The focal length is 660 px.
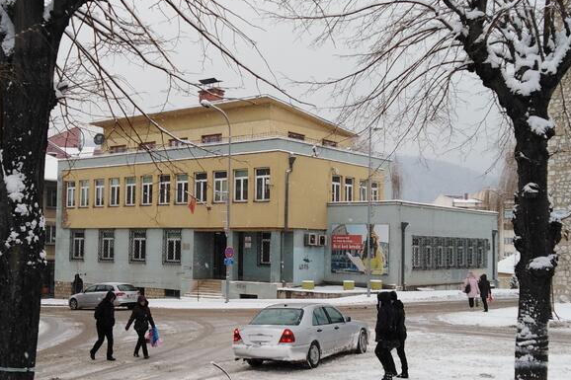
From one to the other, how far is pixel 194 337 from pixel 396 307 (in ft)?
34.0

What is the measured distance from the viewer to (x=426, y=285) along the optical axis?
43.5m

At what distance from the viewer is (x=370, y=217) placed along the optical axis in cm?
3817

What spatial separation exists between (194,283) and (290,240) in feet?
25.3

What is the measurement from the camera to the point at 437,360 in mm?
15598

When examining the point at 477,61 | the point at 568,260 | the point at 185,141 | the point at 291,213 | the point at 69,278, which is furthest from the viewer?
the point at 69,278

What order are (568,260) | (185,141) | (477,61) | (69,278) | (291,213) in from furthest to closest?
(69,278) → (291,213) → (568,260) → (477,61) → (185,141)

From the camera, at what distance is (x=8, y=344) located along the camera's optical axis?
13.3ft

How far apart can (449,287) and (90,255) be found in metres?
26.8

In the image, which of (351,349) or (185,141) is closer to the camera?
(185,141)

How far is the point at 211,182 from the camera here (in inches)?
1697

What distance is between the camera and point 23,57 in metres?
4.32

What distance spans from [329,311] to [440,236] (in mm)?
30425

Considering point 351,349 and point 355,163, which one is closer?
point 351,349

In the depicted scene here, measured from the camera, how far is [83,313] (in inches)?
1300

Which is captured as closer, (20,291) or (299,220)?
(20,291)

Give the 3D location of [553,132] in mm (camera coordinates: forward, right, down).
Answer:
(7338, 2872, -608)

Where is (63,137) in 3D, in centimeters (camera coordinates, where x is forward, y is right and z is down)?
(691, -234, -55)

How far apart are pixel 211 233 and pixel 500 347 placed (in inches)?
1163

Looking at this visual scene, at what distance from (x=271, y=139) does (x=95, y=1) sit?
35.7m

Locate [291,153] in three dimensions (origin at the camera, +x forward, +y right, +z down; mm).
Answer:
(40470, 356, -2191)

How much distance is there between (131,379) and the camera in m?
13.8

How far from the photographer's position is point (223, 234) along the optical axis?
149 feet
